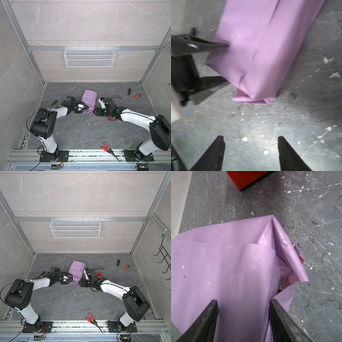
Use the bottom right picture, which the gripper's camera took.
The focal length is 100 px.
(1) How far is the paper @ (211, 267) from the fingertips, broken down into sideways, up-down and forward-back? [cm] No need to be exact.
Solution: left: 4 / up: 2 / forward: 3
